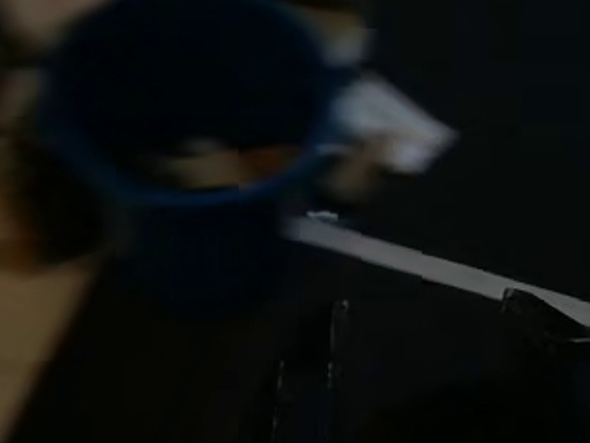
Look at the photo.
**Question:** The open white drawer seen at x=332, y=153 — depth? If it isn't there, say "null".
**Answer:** null

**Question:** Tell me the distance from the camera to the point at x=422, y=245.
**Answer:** 37.3 inches

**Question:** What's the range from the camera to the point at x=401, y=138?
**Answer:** 40.7 inches

